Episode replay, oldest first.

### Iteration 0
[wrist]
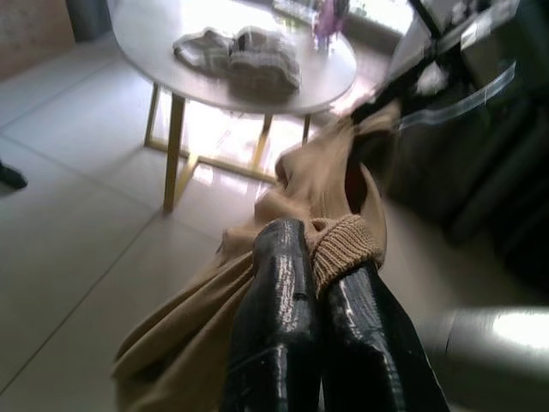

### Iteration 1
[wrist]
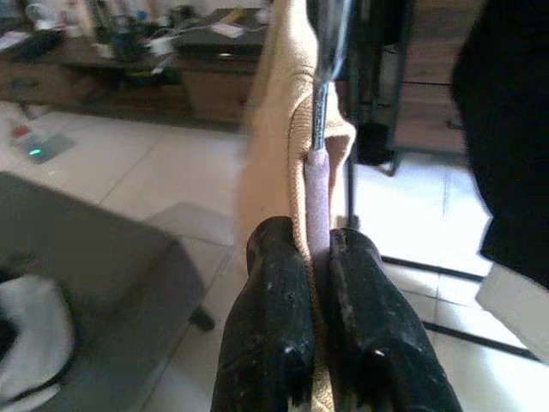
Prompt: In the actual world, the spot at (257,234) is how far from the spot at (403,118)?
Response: 907 millimeters

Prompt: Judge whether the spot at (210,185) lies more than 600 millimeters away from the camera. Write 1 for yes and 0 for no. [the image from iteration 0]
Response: 1

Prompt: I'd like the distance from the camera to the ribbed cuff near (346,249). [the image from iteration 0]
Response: 73 millimeters

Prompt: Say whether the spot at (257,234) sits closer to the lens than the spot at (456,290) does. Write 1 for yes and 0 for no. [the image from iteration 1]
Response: 1

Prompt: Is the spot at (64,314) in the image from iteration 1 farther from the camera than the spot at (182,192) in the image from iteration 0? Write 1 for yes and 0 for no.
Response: 0

